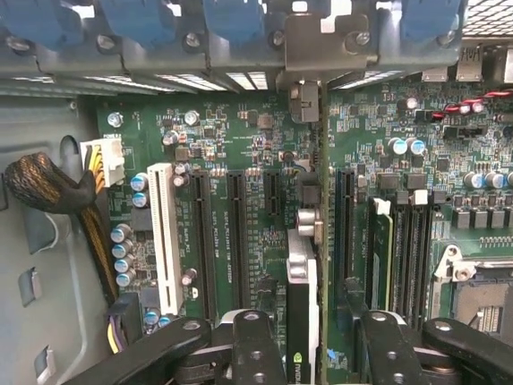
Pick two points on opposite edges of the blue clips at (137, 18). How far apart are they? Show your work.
Actual size ≈ 1.4 cm
Edge pixels: (106, 19), (173, 17)
Apparent size = √((173 − 106)² + (19 − 17)²) = 67 px
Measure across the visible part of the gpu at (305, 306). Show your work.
Actual size ≈ 1.2 cm
Edge pixels: (286, 306), (317, 306)
Apparent size = 317 − 286 = 31 px
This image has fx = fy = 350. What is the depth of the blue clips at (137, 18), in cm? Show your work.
Distance from the camera = focal length × actual size / apparent size = 350 × 1.4 / 67 = 7.3 cm
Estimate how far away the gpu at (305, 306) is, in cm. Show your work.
Distance from the camera = focal length × actual size / apparent size = 350 × 1.2 / 31 = 13.5 cm
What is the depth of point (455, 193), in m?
0.208
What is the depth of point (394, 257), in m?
0.212
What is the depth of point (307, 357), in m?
0.143
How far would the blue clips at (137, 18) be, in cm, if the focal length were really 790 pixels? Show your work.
Distance from the camera = focal length × actual size / apparent size = 790 × 1.4 / 67 = 16.5 cm
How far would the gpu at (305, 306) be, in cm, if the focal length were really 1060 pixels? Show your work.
Distance from the camera = focal length × actual size / apparent size = 1060 × 1.2 / 31 = 41.0 cm
